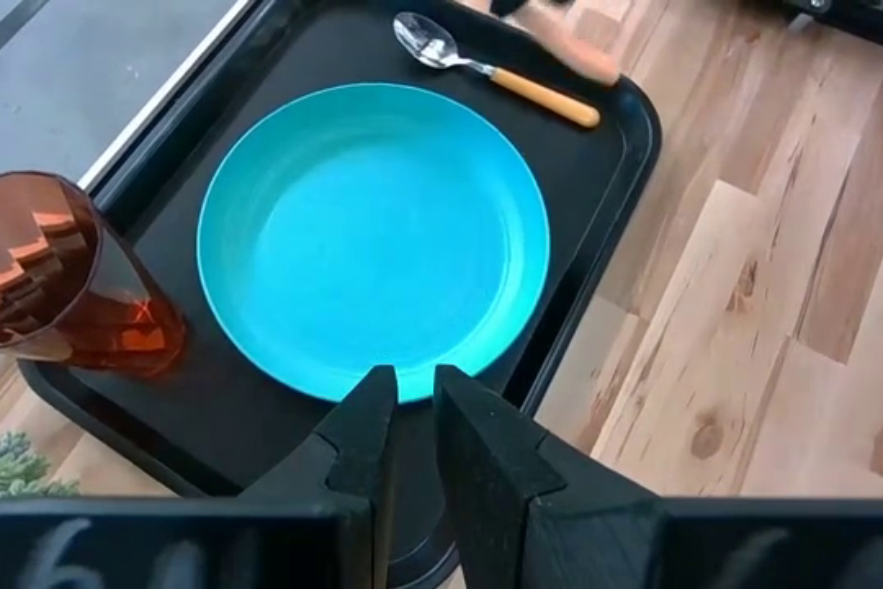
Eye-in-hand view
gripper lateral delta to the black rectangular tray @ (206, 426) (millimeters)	left by 127
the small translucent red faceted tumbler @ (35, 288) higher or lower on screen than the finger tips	higher
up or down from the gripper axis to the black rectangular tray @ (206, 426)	down
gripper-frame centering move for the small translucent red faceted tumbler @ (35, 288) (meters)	left by 0.203; down by 0.041
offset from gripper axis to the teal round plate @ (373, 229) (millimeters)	left by 10; down by 35
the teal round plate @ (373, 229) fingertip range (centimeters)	31.4
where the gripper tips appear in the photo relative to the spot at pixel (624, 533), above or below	above
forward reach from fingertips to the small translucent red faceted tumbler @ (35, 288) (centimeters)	18.6
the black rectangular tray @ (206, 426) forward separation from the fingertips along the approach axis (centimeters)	22.1
